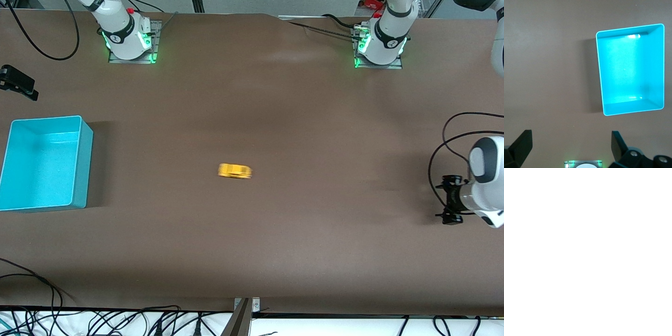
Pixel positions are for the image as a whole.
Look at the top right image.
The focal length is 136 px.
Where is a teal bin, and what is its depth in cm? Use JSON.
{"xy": [630, 70], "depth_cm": 60.6}
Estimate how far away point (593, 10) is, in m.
0.56
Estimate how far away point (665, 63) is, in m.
0.60
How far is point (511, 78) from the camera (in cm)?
61.4
